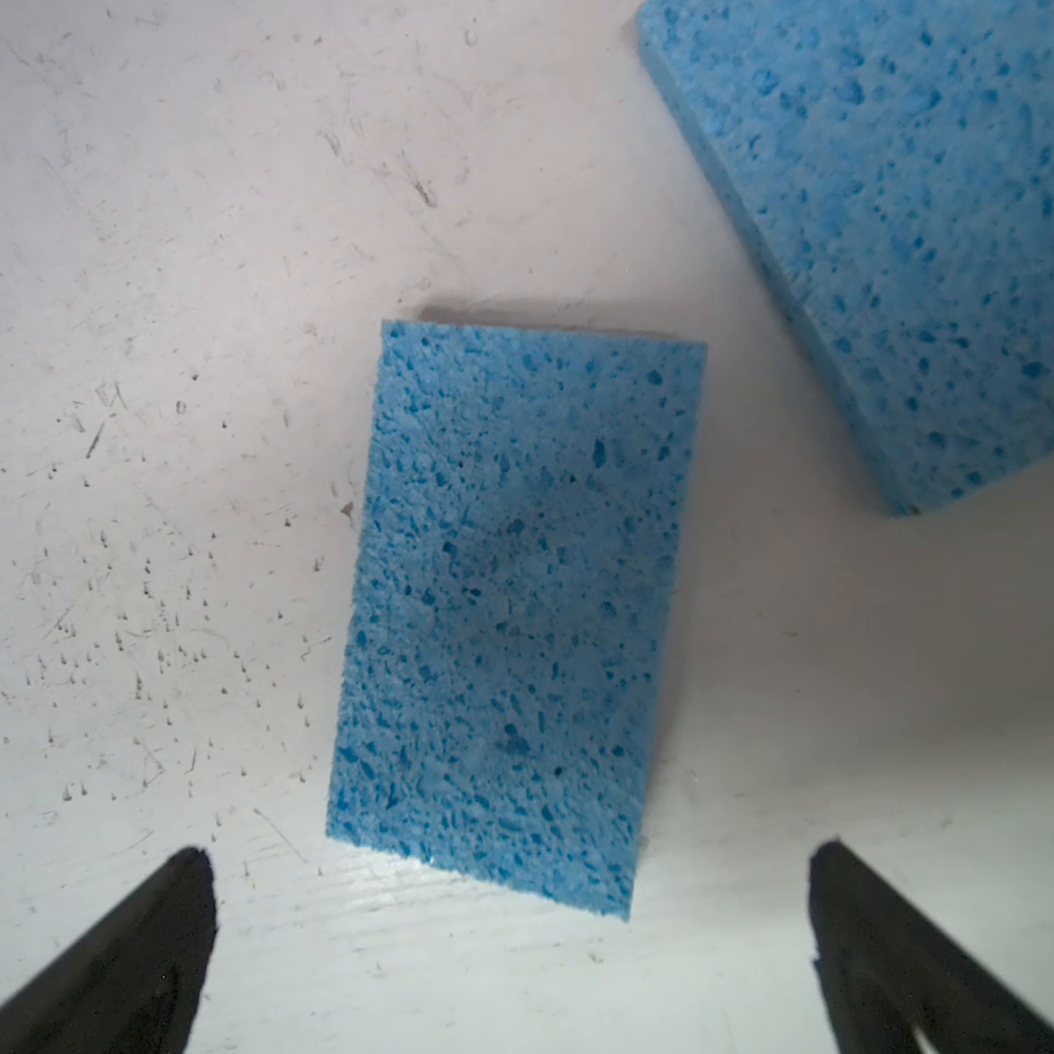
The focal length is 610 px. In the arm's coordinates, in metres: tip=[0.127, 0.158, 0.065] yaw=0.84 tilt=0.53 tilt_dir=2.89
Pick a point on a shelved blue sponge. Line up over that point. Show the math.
Shelved blue sponge: pixel (1013, 230)
Going straight down, the gripper lands at: (556, 766)
Gap right in the image: about 0.092 m
Gap up in the image: about 0.105 m
Image right, in the arm's axes = (cos(yaw), sin(yaw)) = (cos(0.84), sin(0.84)) = (0.667, 0.745)
Image up, in the arm's axes = (-sin(yaw), cos(yaw)) = (-0.745, 0.667)
Move = gap right * image right + gap up * image up = 0.092 * (0.667, 0.745) + 0.105 * (-0.745, 0.667) = (-0.017, 0.139) m
New position = tip + move = (0.127, 0.158) + (-0.017, 0.139) = (0.110, 0.297) m
Length of the move = sqrt((-0.017)^2 + 0.139^2) = 0.140 m
Lined up to begin with (within 0.02 m)? 0.140 >= 0.02, so no
